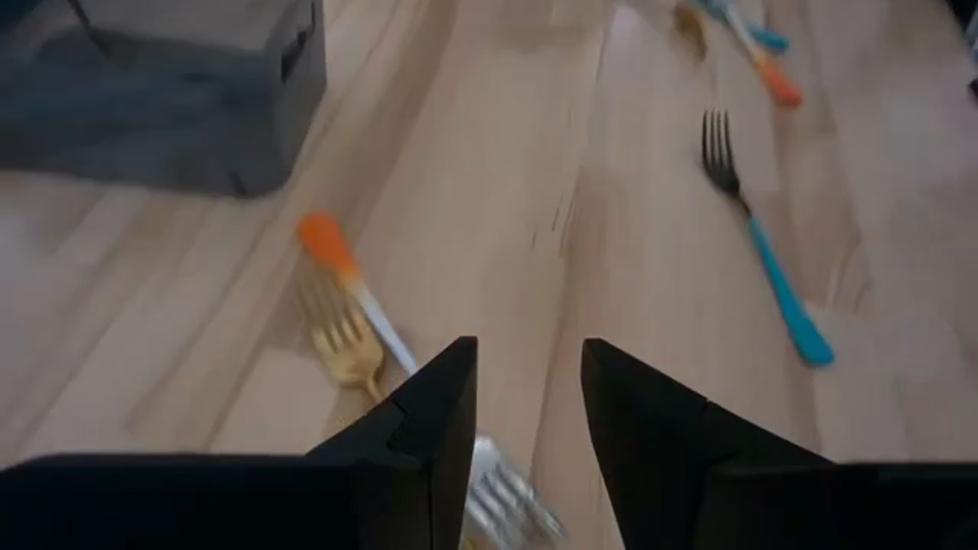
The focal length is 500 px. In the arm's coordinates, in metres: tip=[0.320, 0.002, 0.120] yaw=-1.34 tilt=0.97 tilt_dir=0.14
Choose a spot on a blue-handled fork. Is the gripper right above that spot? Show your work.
Blue-handled fork: pixel (813, 346)
Spot straight below the gripper: (482, 490)
Gap right in the image ≈ 0.179 m
Gap up in the image ≈ 0.076 m
Image right, in the arm's axes = (cos(yaw), sin(yaw)) = (cos(-1.34), sin(-1.34)) = (0.229, -0.973)
Image up, in the arm's axes = (-sin(yaw), cos(yaw)) = (0.973, 0.229)
Move = gap right × image right + gap up × image up = 0.179 × (0.229, -0.973) + 0.076 × (0.973, 0.229) = (0.115, -0.157) m
Target = tip + move = (0.320, 0.002) + (0.115, -0.157) = (0.435, -0.155) m
Length of the move = √(0.115² + (-0.157)²) = 0.195 m
Lined up (within 0.02 m)? 0.195 ≥ 0.02, so no
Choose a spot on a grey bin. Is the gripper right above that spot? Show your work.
Grey bin: pixel (171, 107)
Spot straight below the gripper: (482, 490)
Gap right in the image ≈ -0.154 m
Gap up in the image ≈ 0.151 m
Image right, in the arm's axes = (cos(yaw), sin(yaw)) = (cos(-1.34), sin(-1.34)) = (0.229, -0.973)
Image up, in the arm's axes = (-sin(yaw), cos(yaw)) = (0.973, 0.229)
Move = gap right × image right + gap up × image up = -0.154 × (0.229, -0.973) + 0.151 × (0.973, 0.229) = (0.112, 0.184) m
Target = tip + move = (0.320, 0.002) + (0.112, 0.184) = (0.432, 0.186) m
Length of the move = √(0.112² + 0.184²) = 0.215 m
Lined up (within 0.02 m)? 0.215 ≥ 0.02, so no
